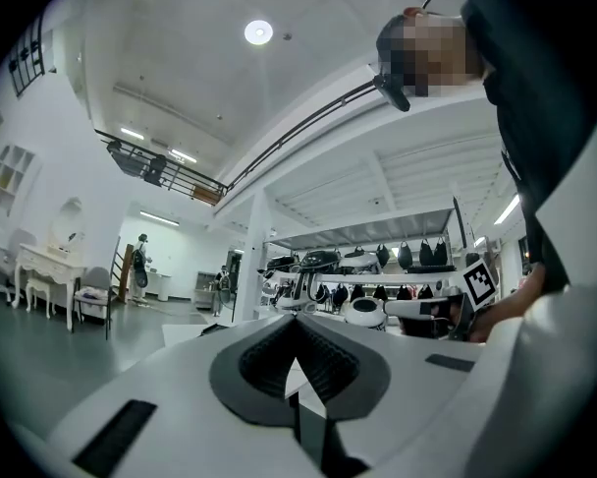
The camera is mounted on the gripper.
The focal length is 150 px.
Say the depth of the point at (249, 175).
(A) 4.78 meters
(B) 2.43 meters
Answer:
(B)
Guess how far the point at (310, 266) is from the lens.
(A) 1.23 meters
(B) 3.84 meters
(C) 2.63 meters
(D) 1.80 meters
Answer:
(A)
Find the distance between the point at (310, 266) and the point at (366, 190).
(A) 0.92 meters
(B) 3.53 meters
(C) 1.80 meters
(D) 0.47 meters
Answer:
(C)
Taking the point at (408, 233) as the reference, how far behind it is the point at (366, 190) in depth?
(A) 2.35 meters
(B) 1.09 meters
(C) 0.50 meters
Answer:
(B)
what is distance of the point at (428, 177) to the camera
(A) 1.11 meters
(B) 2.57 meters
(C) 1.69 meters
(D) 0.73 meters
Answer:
(C)
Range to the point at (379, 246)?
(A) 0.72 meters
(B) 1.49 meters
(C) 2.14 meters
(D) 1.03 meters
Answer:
(B)
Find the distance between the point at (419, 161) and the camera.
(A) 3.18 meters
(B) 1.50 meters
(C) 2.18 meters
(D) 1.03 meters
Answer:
(B)
